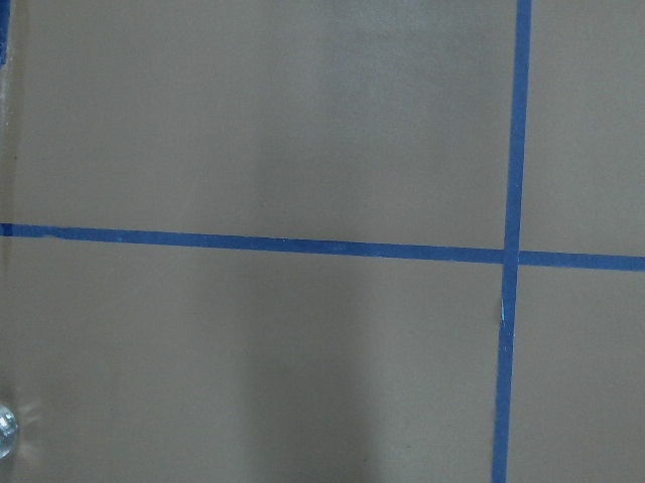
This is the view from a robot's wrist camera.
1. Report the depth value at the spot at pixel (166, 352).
0.355 meters
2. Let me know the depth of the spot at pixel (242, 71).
0.351 meters
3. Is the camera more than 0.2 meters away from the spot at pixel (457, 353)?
yes
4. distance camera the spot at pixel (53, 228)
0.365 meters
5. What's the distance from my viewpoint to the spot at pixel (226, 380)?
0.350 meters
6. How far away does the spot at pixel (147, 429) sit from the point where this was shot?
0.356 meters
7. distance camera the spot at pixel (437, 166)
0.335 meters
